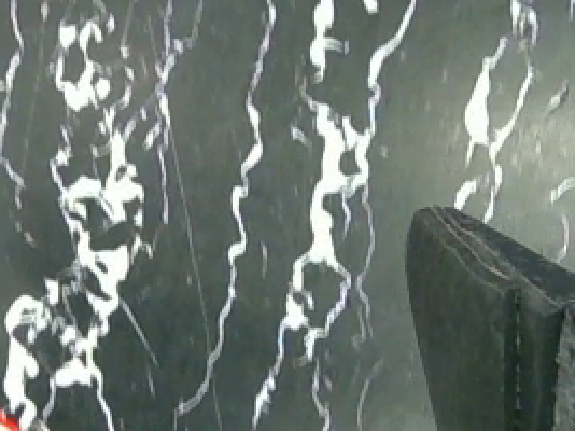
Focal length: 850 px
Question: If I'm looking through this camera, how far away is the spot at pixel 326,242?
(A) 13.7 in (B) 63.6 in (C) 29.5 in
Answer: (A)

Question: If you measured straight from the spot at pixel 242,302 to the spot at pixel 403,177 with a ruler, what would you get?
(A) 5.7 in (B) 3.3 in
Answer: (B)

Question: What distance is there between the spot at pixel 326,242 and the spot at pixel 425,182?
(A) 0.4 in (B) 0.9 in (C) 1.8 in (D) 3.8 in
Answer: (C)

